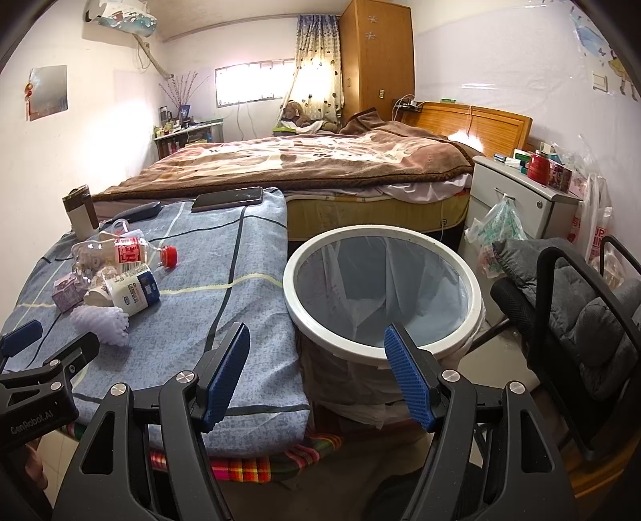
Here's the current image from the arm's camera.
need distance the spot at column 430, row 340 to the lined bin at column 477, row 305
Report lengths in millimetres. No need to be exact. Return JSON.
Answer:
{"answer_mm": 90}
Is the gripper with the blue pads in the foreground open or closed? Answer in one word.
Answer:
Open
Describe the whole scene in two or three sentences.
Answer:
A black robot gripper with blue pads reaches into a bedroom, facing a surface covered in blue cloth with a plastic bottle, a cup and other litter on it. Next to it is a round bin with a liner, and a black chair with a grey cushion is on the right. Behind them are a bed with a brown blanket, a tall wooden cabinet and a window with a patterned curtain.
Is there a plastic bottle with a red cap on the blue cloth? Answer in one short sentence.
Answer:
Yes, a clear bottle with a red cap is lying on the blue cloth.
Looking at this photo, is the lined bin at column 477, row 305 or the spot at column 411, row 379 farther from where the picture was taken? Return JSON.
Answer:
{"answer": "lined bin at column 477, row 305"}
From the camera's point of view, which is nearer: the spot at column 285, row 307 or the spot at column 201, row 401? Return JSON.
Answer:
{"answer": "spot at column 201, row 401"}
